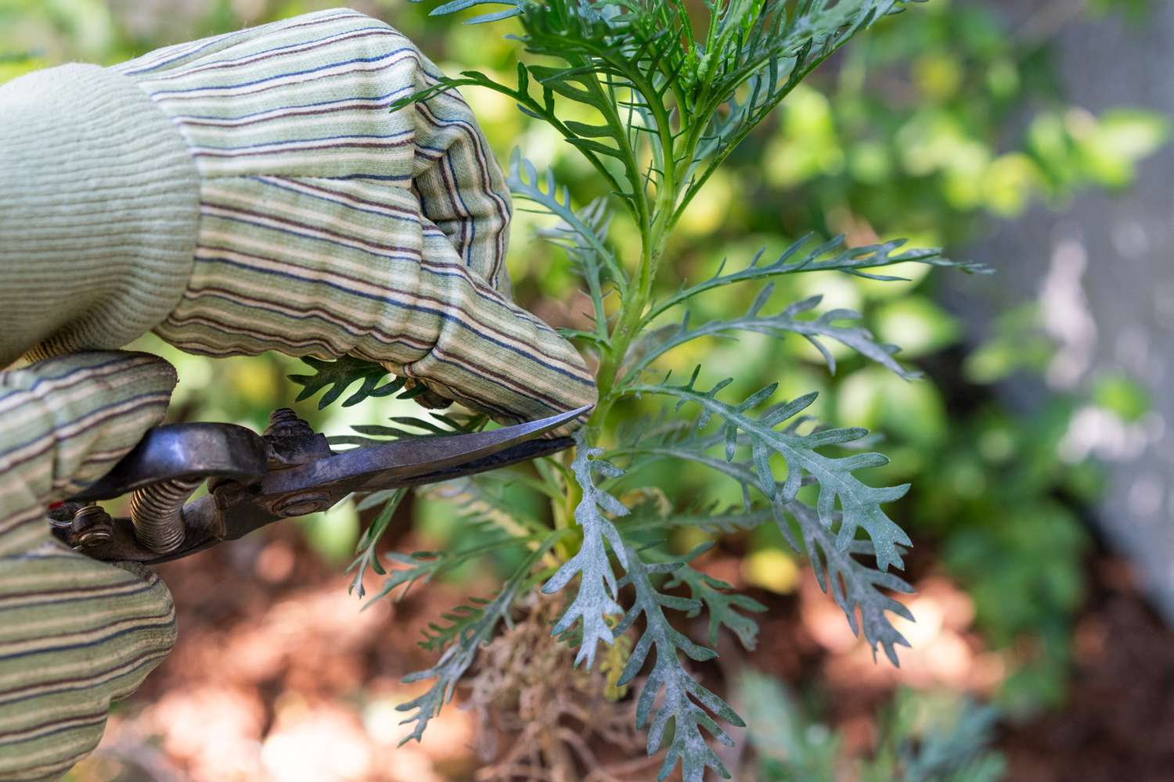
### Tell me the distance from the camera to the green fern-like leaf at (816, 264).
The green fern-like leaf at (816, 264) sits about 46.5 cm away.

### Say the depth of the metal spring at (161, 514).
41.2 cm or so.

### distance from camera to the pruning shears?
I'd estimate 41.8 cm.

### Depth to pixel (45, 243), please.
Around 36.8 cm.

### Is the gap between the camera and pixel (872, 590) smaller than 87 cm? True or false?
True

